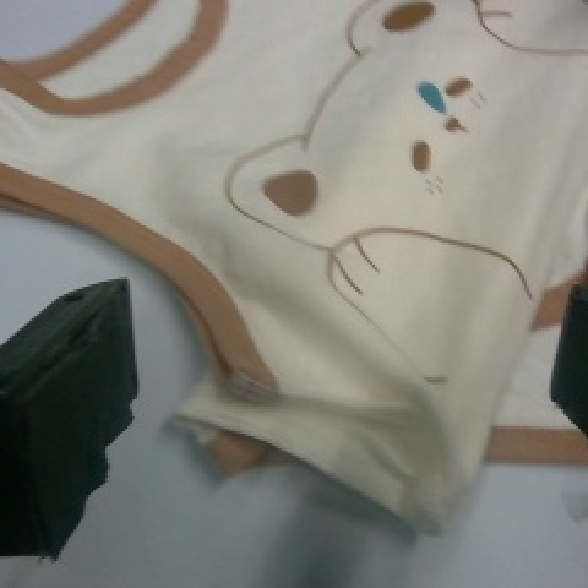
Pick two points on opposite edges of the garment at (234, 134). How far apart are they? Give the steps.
Actual size ≈ 22.1 cm
Edge pixels: (52, 56), (553, 273)
Size in the image = √((553 - 52)² + (273 - 56)²) = 546 px
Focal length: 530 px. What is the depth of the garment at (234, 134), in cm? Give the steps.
Depth = focal length × actual size / size in the image = 530 × 22.1 / 546 = 21.5 cm
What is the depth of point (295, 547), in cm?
14.6
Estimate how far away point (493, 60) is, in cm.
23.4
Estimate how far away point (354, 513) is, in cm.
15.1
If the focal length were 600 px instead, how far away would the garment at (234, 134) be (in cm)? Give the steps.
Depth = focal length × actual size / size in the image = 600 × 22.1 / 546 = 24.3 cm
